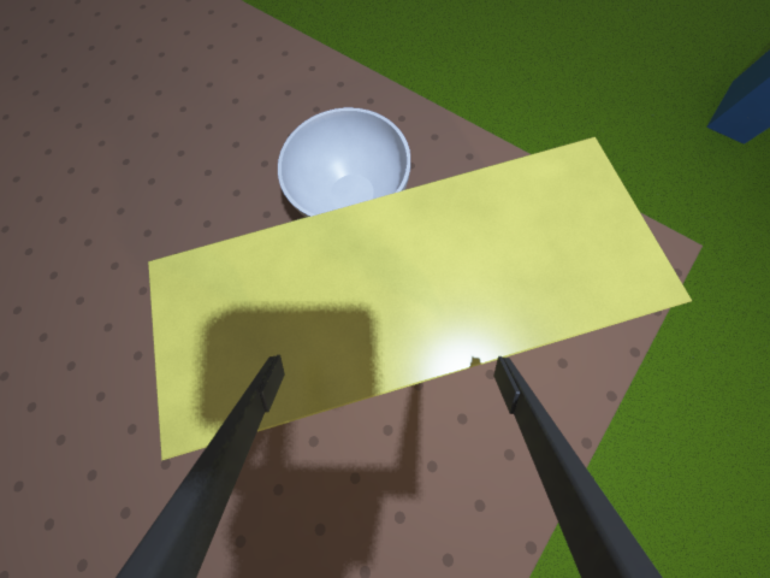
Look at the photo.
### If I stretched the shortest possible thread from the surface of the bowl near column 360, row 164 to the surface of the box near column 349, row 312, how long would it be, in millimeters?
About 20 millimeters.

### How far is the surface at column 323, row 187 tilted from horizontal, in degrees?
About 31°.

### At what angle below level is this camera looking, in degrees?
About 74°.

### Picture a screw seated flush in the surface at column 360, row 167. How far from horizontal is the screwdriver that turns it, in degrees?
About 60°.

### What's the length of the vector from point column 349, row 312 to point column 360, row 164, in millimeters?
About 184 millimeters.

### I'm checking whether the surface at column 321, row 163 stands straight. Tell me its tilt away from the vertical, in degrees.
About 49°.

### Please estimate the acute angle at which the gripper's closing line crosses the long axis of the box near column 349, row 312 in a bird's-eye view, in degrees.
About 16°.

